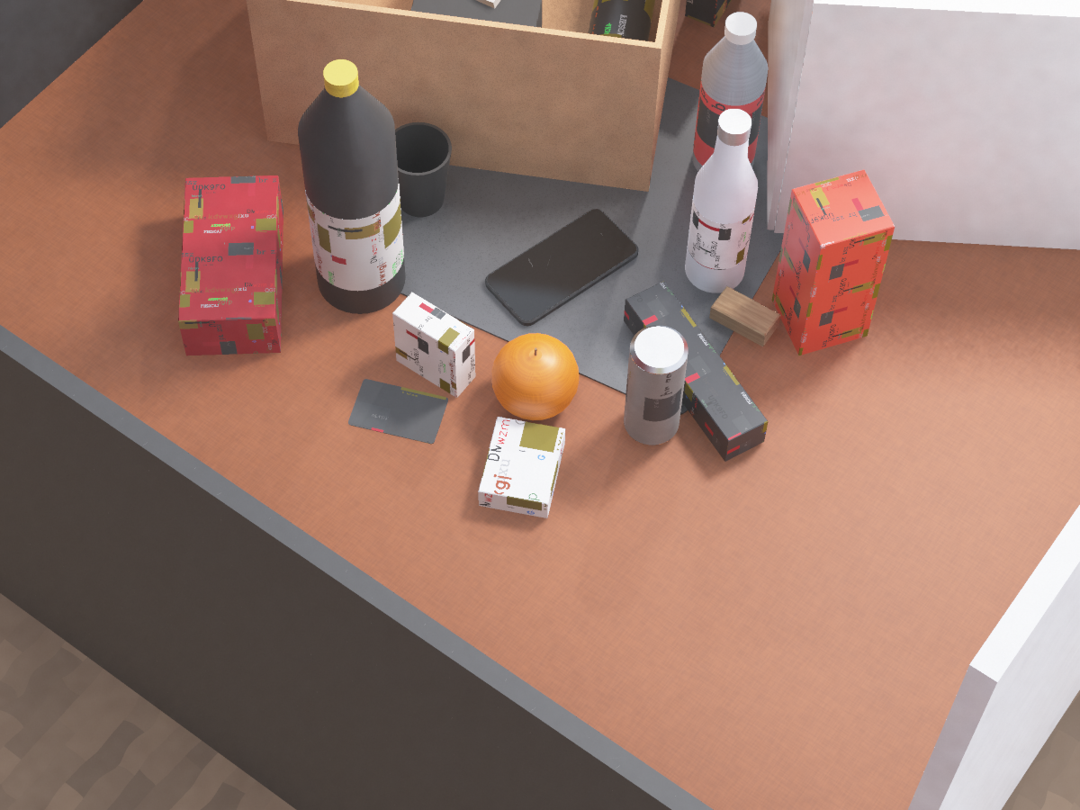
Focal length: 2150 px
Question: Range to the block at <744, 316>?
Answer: 2.10 meters

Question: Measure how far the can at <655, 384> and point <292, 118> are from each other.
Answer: 0.52 meters

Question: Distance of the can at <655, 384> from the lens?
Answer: 1.95 meters

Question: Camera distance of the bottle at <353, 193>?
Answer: 1.96 meters

